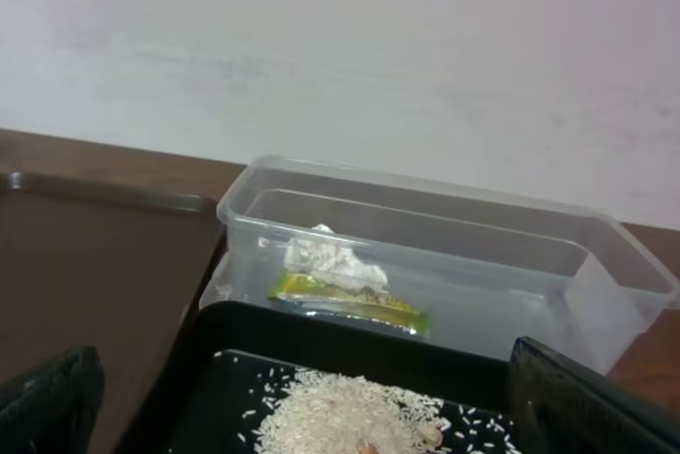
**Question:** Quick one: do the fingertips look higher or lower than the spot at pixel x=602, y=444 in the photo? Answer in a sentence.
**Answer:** The fingertips are higher in the photo.

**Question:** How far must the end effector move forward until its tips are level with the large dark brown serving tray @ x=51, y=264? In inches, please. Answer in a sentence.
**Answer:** The gripper's remaining advance to be level with the large dark brown serving tray @ x=51, y=264 is 10.1 inches.

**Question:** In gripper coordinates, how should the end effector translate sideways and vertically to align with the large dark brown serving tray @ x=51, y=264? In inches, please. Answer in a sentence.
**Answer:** The alignment correction needed for the large dark brown serving tray @ x=51, y=264 in the end effector's frame is 9.0 inches left and 4.6 inches down.

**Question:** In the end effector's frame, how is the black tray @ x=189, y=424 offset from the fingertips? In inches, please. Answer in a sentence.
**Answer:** The fingertips will meet the black tray @ x=189, y=424 after a gripper-frame move of 2.7 inches left, 5.9 inches down and 4.3 inches forward.

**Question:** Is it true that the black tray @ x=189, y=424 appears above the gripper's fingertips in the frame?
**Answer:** No.

